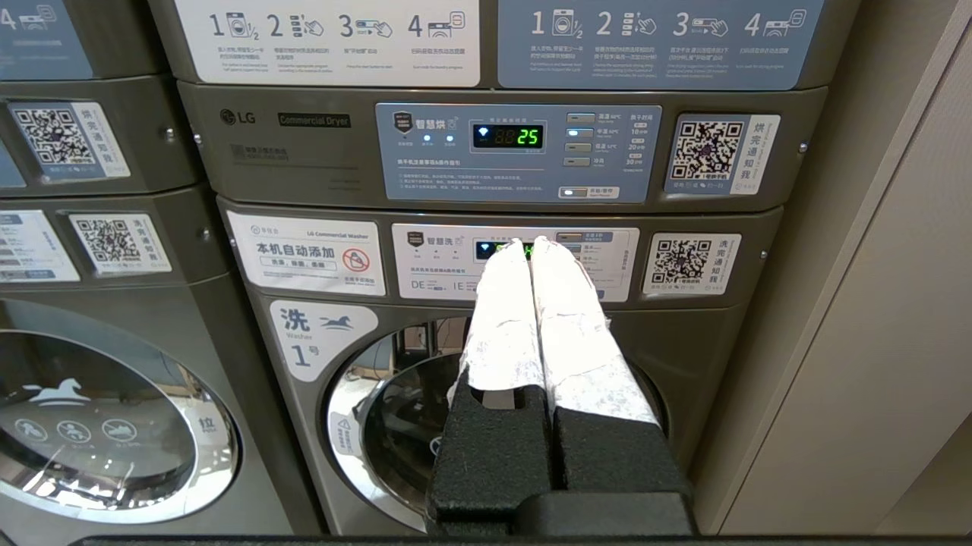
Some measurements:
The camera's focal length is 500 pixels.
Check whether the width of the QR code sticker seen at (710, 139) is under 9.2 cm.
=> yes
